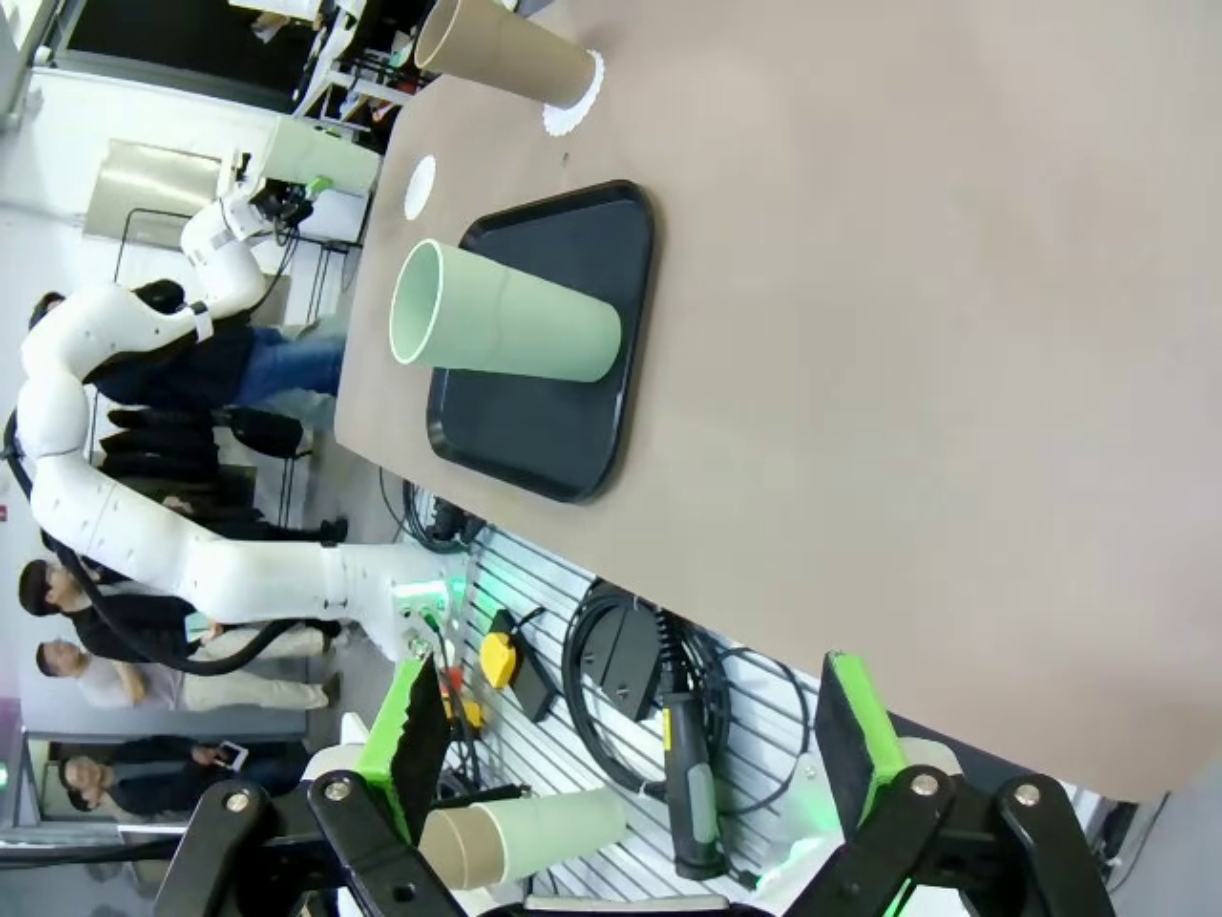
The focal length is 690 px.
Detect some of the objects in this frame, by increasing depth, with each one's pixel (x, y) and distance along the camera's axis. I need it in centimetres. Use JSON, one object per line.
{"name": "light green cup", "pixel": [451, 308], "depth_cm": 42.2}
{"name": "brown cup", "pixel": [480, 41], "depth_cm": 50.8}
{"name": "brown cup", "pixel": [464, 849], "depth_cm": 56.6}
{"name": "black handheld tool", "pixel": [690, 791], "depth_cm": 57.1}
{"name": "black tray", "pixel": [556, 440], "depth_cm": 58.6}
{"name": "black cable coil", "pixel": [707, 673], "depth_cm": 62.1}
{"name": "light green cup", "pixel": [537, 833], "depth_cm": 62.2}
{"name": "light green cup", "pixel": [294, 151], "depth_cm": 79.2}
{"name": "yellow plastic part", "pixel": [497, 656], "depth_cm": 85.5}

